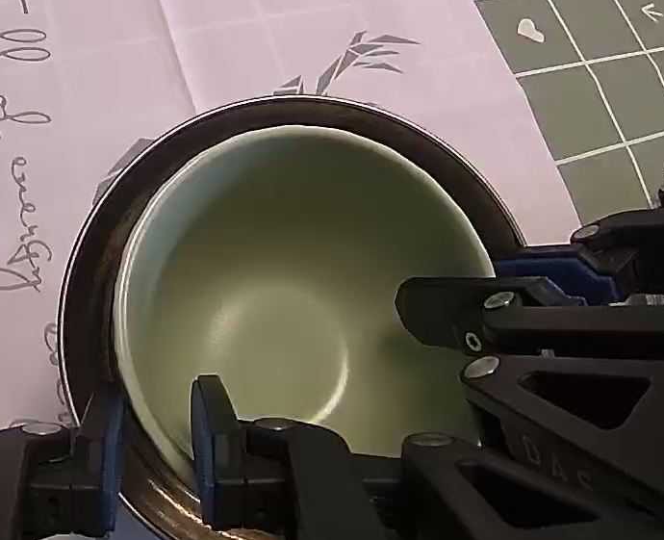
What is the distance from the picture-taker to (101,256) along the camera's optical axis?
166mm

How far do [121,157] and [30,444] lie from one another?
0.650 ft

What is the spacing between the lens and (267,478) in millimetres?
100

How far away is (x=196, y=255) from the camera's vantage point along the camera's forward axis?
183mm

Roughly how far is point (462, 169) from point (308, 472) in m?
0.12

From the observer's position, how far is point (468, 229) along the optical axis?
18.3cm

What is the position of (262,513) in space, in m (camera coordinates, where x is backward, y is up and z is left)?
(-0.101, -0.036, 0.009)

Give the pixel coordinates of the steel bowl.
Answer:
(89, 246)

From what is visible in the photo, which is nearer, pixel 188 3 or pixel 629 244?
pixel 629 244

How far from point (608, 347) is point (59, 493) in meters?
0.09

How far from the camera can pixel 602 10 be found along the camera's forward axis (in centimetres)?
36.4

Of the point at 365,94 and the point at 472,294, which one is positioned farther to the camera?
the point at 365,94

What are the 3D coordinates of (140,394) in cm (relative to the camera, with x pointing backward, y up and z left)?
(-14.6, -2.7, 4.0)

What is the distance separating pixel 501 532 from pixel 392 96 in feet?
0.85

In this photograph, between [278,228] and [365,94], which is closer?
[278,228]

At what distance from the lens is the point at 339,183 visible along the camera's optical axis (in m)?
0.19

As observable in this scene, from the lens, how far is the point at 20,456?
3.53 inches

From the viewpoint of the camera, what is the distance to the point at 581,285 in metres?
0.16
